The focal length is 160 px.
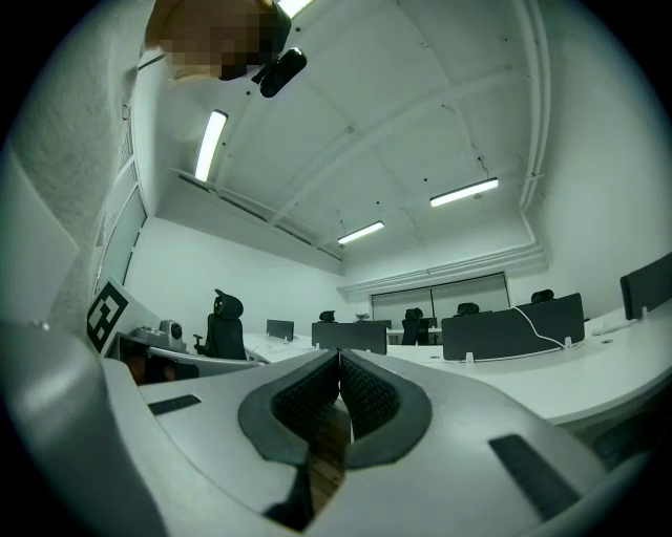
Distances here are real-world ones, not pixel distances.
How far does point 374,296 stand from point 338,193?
3.324 metres

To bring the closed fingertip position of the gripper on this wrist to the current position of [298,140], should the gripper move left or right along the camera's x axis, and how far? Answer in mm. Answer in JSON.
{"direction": "left", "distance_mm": 633}

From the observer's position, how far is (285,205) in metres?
3.207

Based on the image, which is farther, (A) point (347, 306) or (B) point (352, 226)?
(A) point (347, 306)

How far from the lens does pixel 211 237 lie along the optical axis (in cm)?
273.0

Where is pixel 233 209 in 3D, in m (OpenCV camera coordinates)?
(-2.495, -1.430, 3.195)

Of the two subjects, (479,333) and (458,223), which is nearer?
(479,333)

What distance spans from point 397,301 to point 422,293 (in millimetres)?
777

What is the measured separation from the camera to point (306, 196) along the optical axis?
3222 mm

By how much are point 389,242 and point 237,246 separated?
153.03 inches

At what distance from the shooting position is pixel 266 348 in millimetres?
1180

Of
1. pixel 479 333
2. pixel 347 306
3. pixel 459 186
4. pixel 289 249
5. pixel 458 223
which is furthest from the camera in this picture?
pixel 347 306

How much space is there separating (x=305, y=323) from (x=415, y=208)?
379.3cm

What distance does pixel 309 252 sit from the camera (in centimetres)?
461.7

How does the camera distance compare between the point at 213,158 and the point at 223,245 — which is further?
the point at 223,245

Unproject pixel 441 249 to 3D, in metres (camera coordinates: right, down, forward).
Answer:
(2.391, -0.485, 3.321)

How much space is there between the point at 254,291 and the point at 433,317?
14.063ft

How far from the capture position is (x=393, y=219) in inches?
143.36

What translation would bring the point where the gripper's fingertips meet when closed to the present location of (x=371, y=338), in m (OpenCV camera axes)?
(0.237, 0.444, 0.975)

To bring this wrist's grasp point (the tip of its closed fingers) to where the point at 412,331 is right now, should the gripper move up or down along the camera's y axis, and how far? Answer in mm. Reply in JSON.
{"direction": "down", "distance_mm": 707}

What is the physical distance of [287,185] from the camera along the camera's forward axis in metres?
2.916

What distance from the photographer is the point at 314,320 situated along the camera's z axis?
4057mm

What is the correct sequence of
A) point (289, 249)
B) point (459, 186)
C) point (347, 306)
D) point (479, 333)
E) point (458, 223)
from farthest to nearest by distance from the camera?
point (347, 306) → point (289, 249) → point (458, 223) → point (459, 186) → point (479, 333)

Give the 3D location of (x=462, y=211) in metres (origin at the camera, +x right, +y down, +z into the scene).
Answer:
(2.792, -1.328, 2.940)

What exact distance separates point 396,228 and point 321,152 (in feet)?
8.395

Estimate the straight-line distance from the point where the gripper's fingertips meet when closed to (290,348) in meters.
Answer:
1.485

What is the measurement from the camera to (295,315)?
3712 mm
